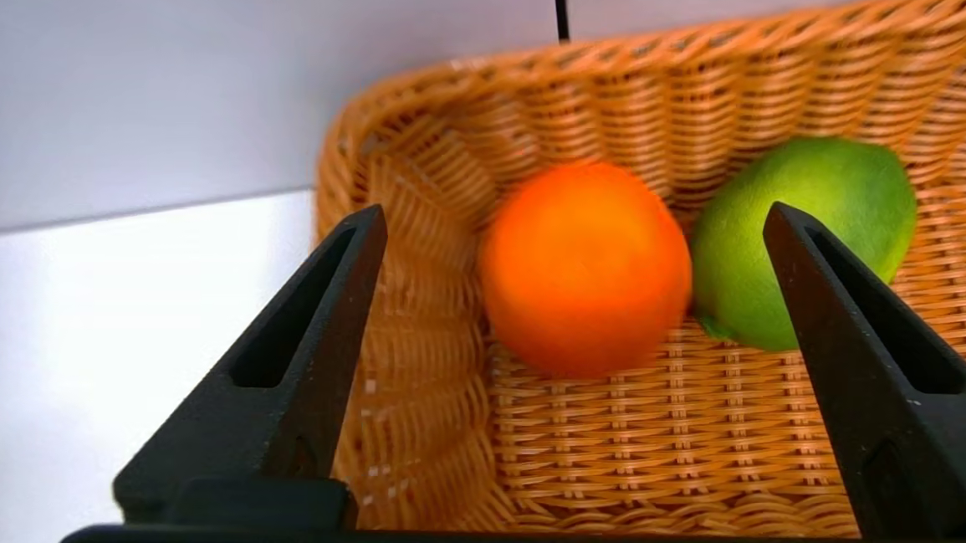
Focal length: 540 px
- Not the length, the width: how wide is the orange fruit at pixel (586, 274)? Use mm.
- Around 67 mm
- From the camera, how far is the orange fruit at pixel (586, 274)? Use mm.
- Around 161 mm
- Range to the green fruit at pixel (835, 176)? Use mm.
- Around 168 mm
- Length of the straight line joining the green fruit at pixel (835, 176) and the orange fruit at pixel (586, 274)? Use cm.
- Around 8.4 cm
